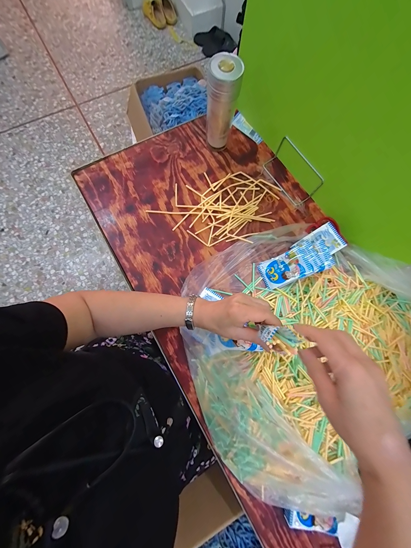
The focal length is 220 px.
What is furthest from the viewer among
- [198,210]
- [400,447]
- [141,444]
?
[198,210]

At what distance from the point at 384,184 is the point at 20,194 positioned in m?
1.64

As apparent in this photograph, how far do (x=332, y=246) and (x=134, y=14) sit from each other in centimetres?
182.5

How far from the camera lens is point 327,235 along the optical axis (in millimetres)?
513

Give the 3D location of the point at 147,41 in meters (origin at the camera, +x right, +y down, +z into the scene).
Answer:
(-0.351, -1.397, 1.300)

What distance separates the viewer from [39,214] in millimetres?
1171

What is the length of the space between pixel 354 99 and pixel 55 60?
1.66 metres

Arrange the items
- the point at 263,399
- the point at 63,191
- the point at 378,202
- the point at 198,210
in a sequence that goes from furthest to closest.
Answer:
1. the point at 63,191
2. the point at 378,202
3. the point at 198,210
4. the point at 263,399

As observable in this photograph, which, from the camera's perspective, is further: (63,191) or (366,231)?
(63,191)

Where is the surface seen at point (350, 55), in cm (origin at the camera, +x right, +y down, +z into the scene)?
(31.8, -47.8, 47.4)

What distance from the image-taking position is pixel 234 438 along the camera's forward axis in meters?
0.41

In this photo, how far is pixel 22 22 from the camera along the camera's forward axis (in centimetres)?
125.3

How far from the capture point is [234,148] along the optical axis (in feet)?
1.92

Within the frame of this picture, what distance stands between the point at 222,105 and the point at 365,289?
53.1 cm

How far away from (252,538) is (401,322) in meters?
0.74

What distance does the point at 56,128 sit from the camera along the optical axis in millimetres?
1238

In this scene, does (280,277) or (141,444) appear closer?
(141,444)

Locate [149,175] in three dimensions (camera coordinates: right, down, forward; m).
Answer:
(-0.146, -0.256, 0.562)

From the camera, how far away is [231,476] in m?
0.43

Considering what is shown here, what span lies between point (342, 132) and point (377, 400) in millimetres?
662

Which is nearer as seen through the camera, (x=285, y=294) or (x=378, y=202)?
(x=285, y=294)

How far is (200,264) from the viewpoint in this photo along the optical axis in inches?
19.58

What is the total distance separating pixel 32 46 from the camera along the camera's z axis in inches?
50.00
